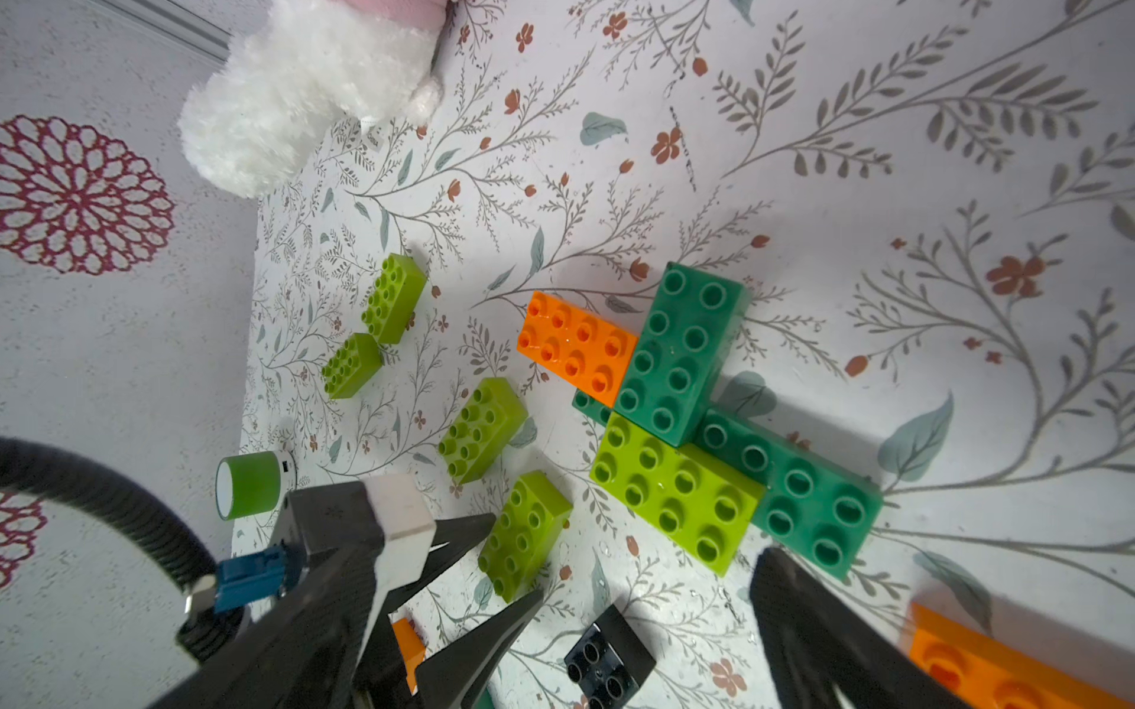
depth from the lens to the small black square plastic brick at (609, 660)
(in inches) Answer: 7.5 inches
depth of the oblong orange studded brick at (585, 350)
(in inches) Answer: 7.3 inches
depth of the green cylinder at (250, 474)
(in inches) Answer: 16.5 inches
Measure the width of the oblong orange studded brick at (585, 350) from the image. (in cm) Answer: 3.1 centimetres
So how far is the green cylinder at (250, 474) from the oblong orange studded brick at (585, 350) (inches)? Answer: 17.1 inches
